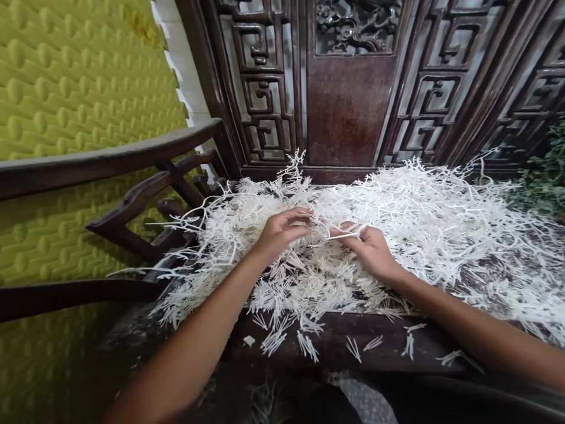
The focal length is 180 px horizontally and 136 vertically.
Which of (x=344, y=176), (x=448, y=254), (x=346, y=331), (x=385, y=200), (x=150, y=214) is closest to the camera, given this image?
(x=346, y=331)

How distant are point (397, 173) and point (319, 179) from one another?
0.720 feet

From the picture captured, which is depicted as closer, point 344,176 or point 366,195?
point 366,195

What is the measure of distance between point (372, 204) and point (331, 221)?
0.606 feet

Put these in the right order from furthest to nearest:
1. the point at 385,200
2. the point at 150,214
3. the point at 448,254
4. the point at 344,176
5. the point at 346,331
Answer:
the point at 344,176, the point at 150,214, the point at 385,200, the point at 448,254, the point at 346,331

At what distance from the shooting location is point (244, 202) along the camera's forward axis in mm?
391

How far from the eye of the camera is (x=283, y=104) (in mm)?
417

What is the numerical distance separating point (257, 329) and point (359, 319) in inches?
5.49

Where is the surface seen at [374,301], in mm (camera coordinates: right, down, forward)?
(133, 172, 248)

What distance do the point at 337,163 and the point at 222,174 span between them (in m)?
0.309

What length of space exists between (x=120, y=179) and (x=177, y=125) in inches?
9.73

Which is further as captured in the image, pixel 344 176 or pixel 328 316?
pixel 344 176

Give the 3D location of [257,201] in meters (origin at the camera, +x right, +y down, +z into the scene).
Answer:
(-0.052, -0.030, 0.409)

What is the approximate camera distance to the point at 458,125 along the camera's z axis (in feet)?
1.212

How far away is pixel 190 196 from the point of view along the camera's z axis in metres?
0.386

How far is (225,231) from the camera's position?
0.334m

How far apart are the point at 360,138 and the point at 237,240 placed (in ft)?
1.381

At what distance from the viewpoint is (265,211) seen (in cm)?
39.5

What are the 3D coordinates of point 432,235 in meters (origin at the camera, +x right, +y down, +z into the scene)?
(0.269, 0.056, 0.295)

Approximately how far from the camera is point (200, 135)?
1.307ft

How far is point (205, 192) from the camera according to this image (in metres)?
0.432

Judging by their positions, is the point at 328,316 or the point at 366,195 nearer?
the point at 328,316

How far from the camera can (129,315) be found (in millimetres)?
302
